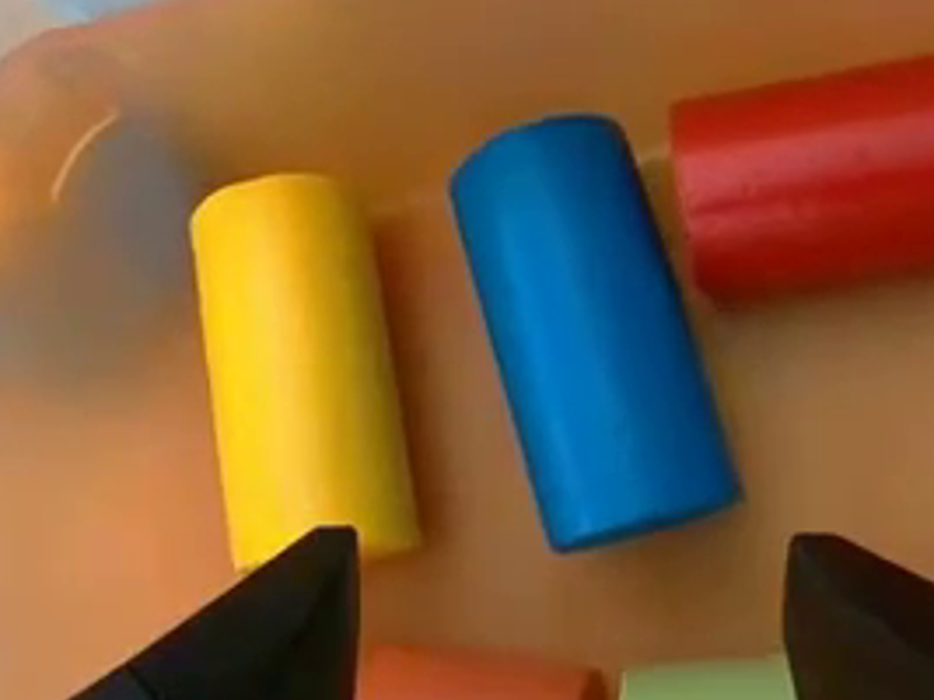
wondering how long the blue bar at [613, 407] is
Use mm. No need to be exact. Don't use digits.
sixty-one millimetres
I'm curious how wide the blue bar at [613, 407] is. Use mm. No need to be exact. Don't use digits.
twenty-seven millimetres
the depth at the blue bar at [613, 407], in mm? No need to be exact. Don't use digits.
one hundred fifty-seven millimetres
